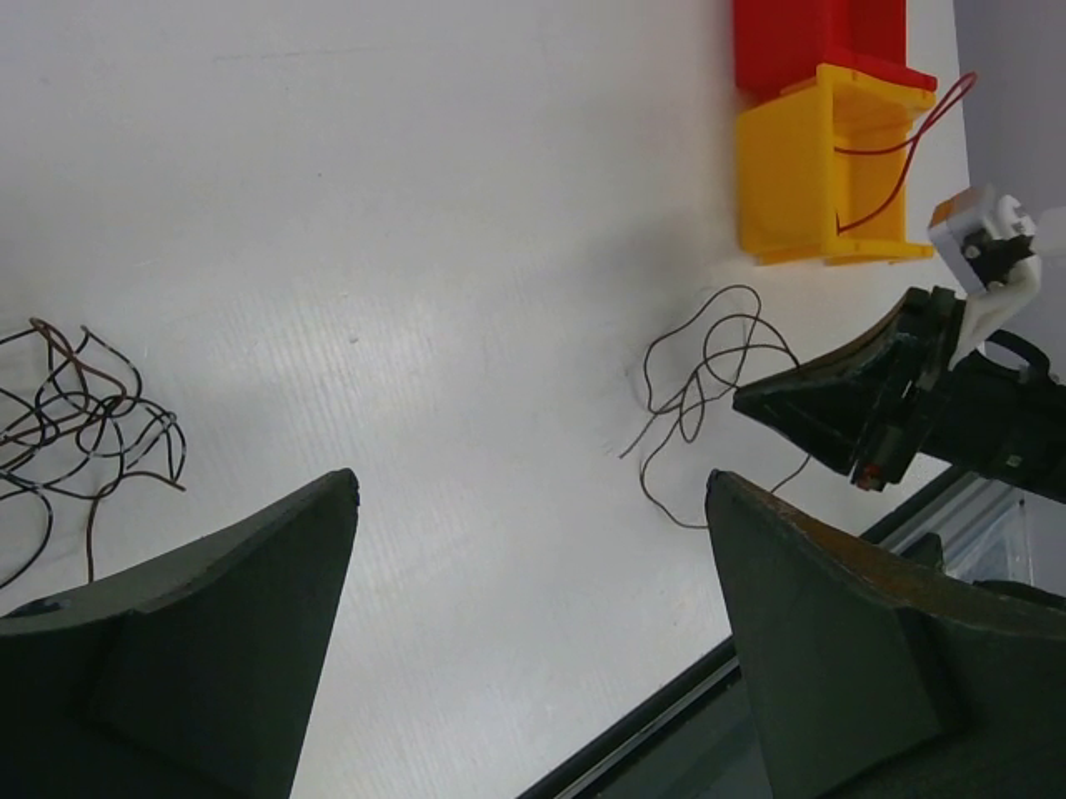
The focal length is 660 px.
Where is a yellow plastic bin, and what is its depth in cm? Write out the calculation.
Pixel: (801, 187)
Endpoints: (832, 262), (837, 67)
Span in the image = √((837 - 832)² + (262 - 67)²) = 195 px
Physical span ≈ 12.3 cm
Distance = focal length · physical span / span in the image = 660 · 12.3 / 195 = 41.6 cm
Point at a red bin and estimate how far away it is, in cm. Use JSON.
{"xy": [783, 37], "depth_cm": 43.4}
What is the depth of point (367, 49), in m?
0.33
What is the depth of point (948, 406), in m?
0.32
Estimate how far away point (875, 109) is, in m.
0.48
